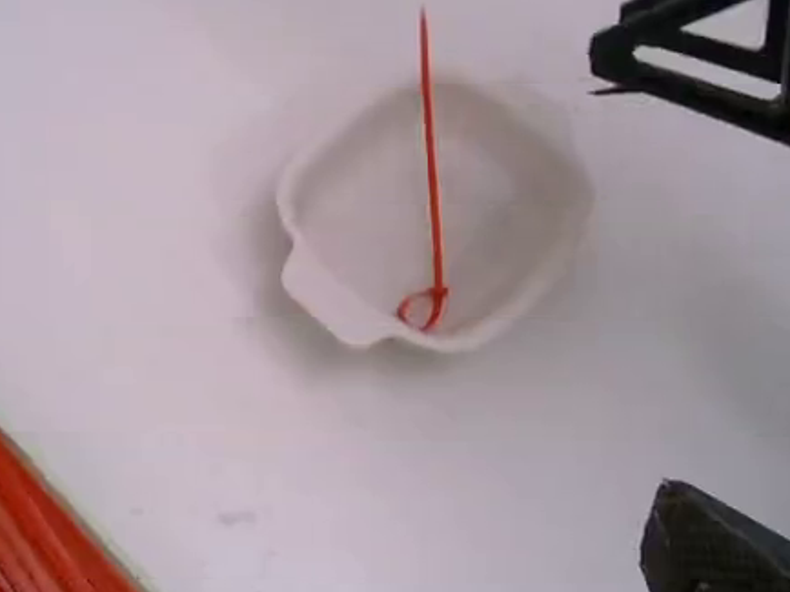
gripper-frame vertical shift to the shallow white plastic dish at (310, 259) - down: 3 inches
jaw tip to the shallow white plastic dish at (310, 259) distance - 10 inches
